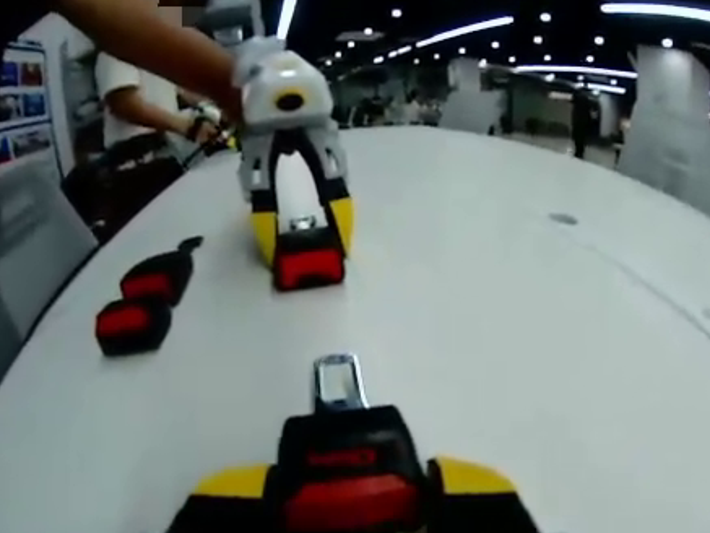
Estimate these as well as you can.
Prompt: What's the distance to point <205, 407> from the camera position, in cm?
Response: Approximately 15 cm.

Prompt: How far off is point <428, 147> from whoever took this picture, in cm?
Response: Approximately 90 cm.

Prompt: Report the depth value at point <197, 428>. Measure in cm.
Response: Approximately 14 cm.

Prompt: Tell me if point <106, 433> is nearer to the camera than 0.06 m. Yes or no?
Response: No.

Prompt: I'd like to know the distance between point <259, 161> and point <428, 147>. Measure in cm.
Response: Approximately 73 cm.

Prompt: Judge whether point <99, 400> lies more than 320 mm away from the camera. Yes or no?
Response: No.

